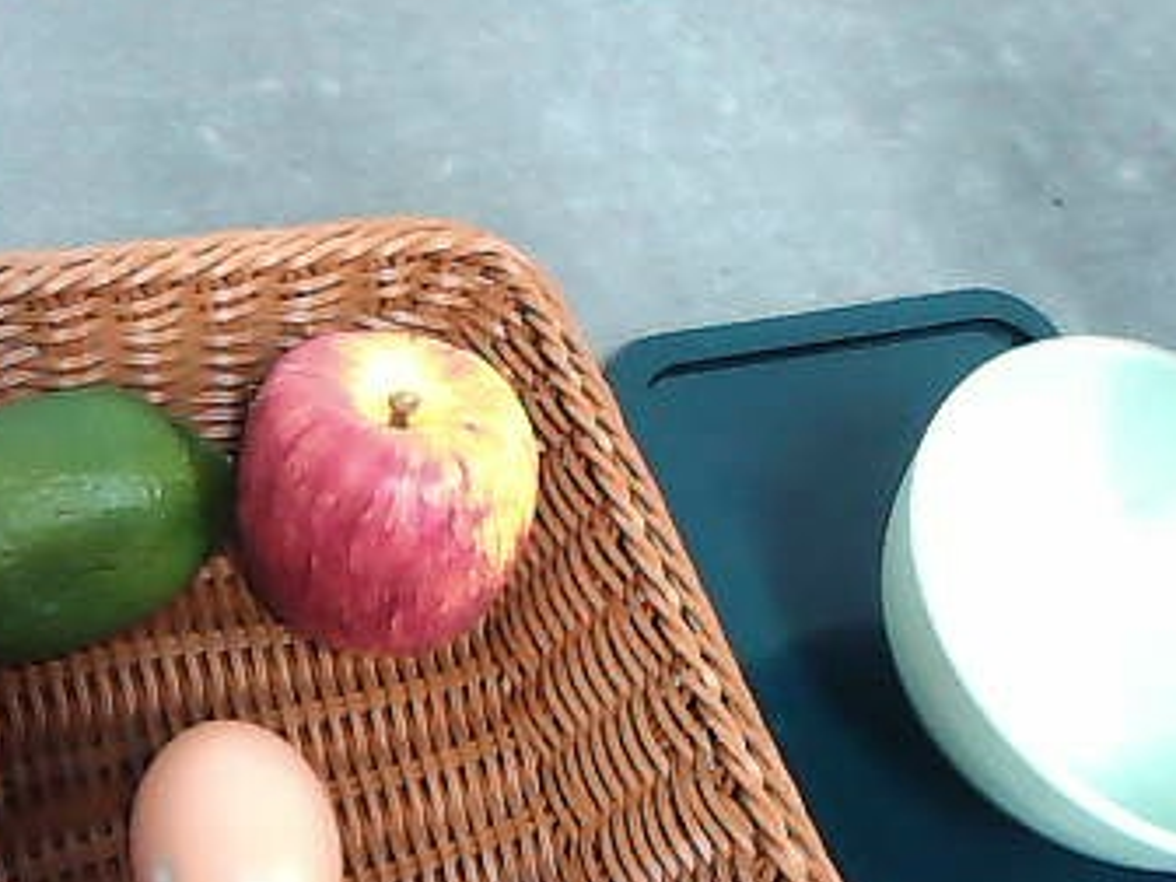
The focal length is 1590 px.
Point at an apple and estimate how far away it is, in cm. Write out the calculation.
Location: (386, 484)
Edges: (388, 334), (388, 652)
Apparent size = 652 − 334 = 318 px
Actual size ≈ 7.5 cm
Depth = focal length × actual size ÷ apparent size = 1590 × 7.5 ÷ 318 = 37.5 cm
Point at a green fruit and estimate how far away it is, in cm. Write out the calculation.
Location: (54, 519)
Edges: (2, 406), (82, 645)
Apparent size = √((82 − 2)² + (645 − 406)²) = 252 px
Actual size ≈ 5.6 cm
Depth = focal length × actual size ÷ apparent size = 1590 × 5.6 ÷ 252 = 35.3 cm
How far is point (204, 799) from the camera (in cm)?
33.3
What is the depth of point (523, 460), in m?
0.367
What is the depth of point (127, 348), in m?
0.392
